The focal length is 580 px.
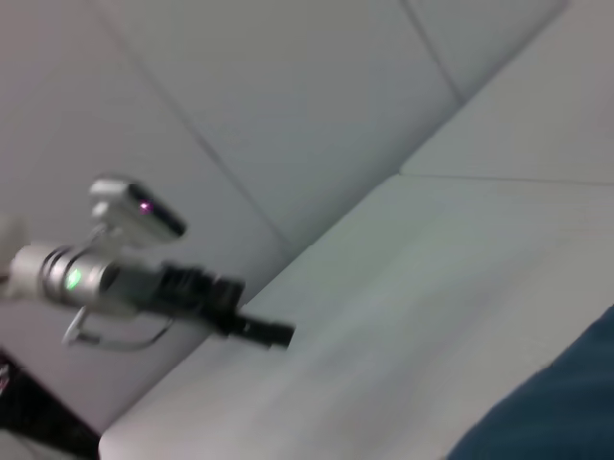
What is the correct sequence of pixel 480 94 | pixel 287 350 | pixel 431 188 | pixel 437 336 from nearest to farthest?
pixel 437 336 → pixel 287 350 → pixel 431 188 → pixel 480 94

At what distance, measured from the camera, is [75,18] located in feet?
2.595

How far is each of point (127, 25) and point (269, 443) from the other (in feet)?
1.942

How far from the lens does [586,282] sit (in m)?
0.494

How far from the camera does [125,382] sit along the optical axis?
2.863ft

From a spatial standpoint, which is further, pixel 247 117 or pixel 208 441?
pixel 247 117

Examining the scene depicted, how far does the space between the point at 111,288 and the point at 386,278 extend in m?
0.322

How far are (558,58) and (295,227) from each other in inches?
19.06

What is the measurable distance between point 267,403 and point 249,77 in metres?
0.496

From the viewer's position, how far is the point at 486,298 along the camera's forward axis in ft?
1.809

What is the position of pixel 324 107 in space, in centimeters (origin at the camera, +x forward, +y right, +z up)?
(93.0, 1.9, 20.0)

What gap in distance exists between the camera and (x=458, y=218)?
2.289 feet

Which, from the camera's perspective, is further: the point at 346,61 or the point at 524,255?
the point at 346,61

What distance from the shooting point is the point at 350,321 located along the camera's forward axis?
656mm

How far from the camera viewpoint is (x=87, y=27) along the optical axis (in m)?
0.798

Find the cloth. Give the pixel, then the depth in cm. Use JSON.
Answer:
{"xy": [556, 403], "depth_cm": 39.5}

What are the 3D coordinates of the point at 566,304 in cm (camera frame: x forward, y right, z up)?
(48.7, 21.1, -6.0)

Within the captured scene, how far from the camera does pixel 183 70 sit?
0.851 meters
